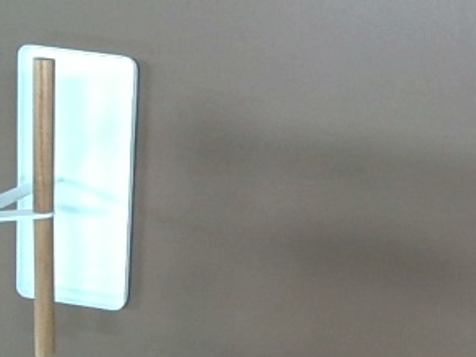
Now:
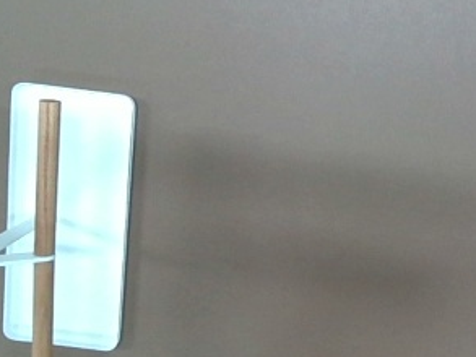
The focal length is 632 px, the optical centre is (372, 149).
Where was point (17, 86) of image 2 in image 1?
[22, 48]
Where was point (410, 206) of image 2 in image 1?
[413, 170]
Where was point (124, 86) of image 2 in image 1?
[126, 48]
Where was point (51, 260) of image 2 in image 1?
[50, 217]
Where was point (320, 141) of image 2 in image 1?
[321, 103]
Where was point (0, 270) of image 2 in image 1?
[8, 227]
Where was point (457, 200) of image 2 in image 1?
[461, 163]
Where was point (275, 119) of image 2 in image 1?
[275, 80]
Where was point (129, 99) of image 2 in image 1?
[131, 61]
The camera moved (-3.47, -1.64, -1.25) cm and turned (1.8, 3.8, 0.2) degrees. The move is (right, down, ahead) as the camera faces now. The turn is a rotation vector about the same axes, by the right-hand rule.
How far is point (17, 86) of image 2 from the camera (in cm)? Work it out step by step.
Match in image 1: (22, 48)
Lens distortion: small
Without the rotation = (22, 48) rotated by (-1.8, -3.8, -0.2) degrees = (-33, 66)
Parallax in x = -33 - 17 = -50 px
Pixels from centre = -33 - 372 = -405 px
Depth = (focal length * move right - pixels from centre * move ahead) / parallax = (632 * (-3.47) - (-405) * (-1.25)) / (-50) = (-2193.04 - 506.25) / (-50) = -2699.29 / (-50) = 54.0 cm
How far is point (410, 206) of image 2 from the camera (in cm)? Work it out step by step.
Match in image 1: (413, 170)
Lens distortion: small
Without the rotation = (413, 170) rotated by (-1.8, -3.8, -0.2) degrees = (371, 190)
Parallax in x = 371 - 410 = -39 px
Pixels from centre = 371 - 372 = -1 px
Depth = (focal length * move right - pixels from centre * move ahead) / parallax = (632 * (-3.47) - (-1) * (-1.25)) / (-39) = (-2193.04 - 1.25) / (-39) = -2194.29 / (-39) = 56.3 cm
